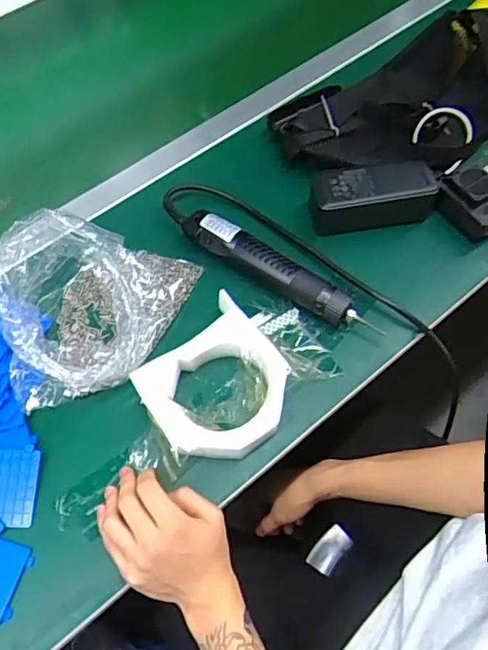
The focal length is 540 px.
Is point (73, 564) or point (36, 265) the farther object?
point (36, 265)

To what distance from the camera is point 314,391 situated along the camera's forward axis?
523 mm

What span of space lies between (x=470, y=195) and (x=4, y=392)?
531mm

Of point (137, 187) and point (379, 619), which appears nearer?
point (379, 619)

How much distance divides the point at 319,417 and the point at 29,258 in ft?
1.056

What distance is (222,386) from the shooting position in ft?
1.725

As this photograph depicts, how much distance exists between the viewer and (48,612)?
0.444 meters

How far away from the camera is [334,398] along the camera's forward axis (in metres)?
0.523

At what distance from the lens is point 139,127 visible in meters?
1.360

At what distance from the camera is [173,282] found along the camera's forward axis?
1.875 ft

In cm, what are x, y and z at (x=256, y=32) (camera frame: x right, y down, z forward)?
(2.6, -60.7, 110.8)

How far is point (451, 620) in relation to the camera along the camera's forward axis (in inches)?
17.40

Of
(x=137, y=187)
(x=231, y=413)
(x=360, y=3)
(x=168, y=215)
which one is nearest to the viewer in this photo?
(x=231, y=413)

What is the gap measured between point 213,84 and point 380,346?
36.54 inches

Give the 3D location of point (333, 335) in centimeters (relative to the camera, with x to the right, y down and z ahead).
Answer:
(9.1, 1.0, 54.7)

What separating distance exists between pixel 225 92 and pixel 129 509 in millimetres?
1089

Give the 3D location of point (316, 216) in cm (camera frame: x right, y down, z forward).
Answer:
(8.0, -12.1, 59.6)

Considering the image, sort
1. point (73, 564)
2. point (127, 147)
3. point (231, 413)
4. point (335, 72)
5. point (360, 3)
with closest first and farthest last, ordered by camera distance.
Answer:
point (73, 564) < point (231, 413) < point (335, 72) < point (360, 3) < point (127, 147)

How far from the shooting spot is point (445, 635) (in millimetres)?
438

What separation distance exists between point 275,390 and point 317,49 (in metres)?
0.975

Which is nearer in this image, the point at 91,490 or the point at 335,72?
the point at 91,490

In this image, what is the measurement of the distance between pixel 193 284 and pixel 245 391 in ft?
0.448

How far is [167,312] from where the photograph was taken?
55.7cm
